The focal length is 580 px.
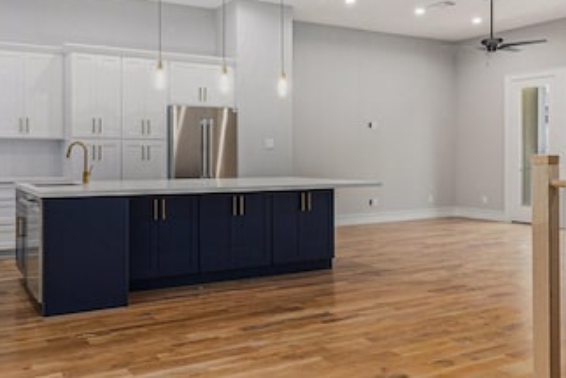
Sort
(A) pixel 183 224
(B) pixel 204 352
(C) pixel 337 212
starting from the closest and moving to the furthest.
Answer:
(B) pixel 204 352 → (A) pixel 183 224 → (C) pixel 337 212

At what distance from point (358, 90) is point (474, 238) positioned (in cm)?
311

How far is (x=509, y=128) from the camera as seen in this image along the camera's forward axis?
975cm

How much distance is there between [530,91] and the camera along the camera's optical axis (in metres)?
9.46

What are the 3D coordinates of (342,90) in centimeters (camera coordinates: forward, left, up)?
(935, -94, 160)

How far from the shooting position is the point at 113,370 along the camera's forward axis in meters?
3.00

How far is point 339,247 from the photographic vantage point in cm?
709

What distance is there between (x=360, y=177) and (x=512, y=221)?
2530mm

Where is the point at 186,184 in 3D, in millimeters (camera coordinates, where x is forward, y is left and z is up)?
(4923, 832, 41)

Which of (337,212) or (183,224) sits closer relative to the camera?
(183,224)

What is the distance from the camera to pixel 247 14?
7585 millimetres

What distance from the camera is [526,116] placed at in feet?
31.3

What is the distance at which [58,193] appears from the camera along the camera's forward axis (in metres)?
3.91

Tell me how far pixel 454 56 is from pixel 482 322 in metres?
7.71

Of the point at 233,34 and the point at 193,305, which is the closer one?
the point at 193,305

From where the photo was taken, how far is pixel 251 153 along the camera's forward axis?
7.71m

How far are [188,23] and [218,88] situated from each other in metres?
1.10

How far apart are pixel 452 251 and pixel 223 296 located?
3.33 metres

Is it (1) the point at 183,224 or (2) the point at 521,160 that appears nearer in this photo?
(1) the point at 183,224

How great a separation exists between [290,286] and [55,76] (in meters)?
3.81

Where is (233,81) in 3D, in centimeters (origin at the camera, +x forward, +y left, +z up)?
(756, 66, 142)

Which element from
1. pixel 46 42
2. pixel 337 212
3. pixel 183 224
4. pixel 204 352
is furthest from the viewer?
pixel 337 212

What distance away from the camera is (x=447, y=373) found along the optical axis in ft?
9.97
